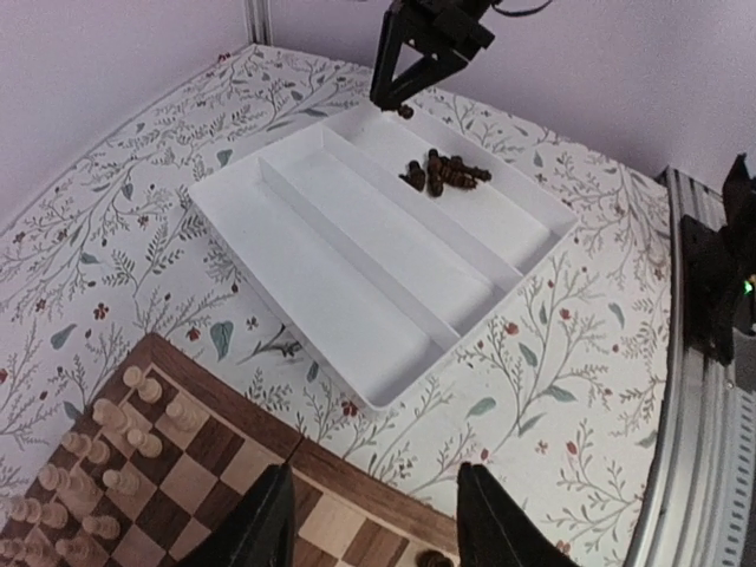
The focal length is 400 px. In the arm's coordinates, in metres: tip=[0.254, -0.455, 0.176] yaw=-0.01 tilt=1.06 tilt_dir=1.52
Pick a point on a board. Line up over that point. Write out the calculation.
Board: at (356, 522)
Spot straight below the gripper: (360, 508)
Gap right in the image ≈ -0.002 m
Gap up in the image ≈ -0.010 m
Image right, in the arm's axes = (cos(yaw), sin(yaw)) = (cos(-0.01), sin(-0.01)) = (1.000, -0.010)
Image up, in the arm's axes = (-sin(yaw), cos(yaw)) = (0.010, 1.000)
Move = gap right × image right + gap up × image up = -0.002 × (1.000, -0.010) + (-0.010) × (0.010, 1.000) = (-0.002, -0.010) m
New position = tip + move = (0.254, -0.455) + (-0.002, -0.010) = (0.252, -0.465) m
Distance to move = √((-0.002)² + (-0.010)²) = 0.010 m
Lined up to begin with (within 0.02 m)? 0.010 < 0.02, so yes
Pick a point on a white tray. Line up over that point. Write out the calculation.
White tray: at (379, 272)
Spot straight below the gripper: (360, 508)
Gap right in the image ≈ 0.012 m
Gap up in the image ≈ 0.173 m
Image right, in the arm's axes = (cos(yaw), sin(yaw)) = (cos(-0.01), sin(-0.01)) = (1.000, -0.010)
Image up, in the arm's axes = (-sin(yaw), cos(yaw)) = (0.010, 1.000)
Move = gap right × image right + gap up × image up = 0.012 × (1.000, -0.010) + 0.173 × (0.010, 1.000) = (0.014, 0.173) m
New position = tip + move = (0.254, -0.455) + (0.014, 0.173) = (0.268, -0.282) m
Distance to move = √(0.014² + 0.173²) = 0.174 m
Lined up to begin with (within 0.02 m)? 0.174 ≥ 0.02, so no
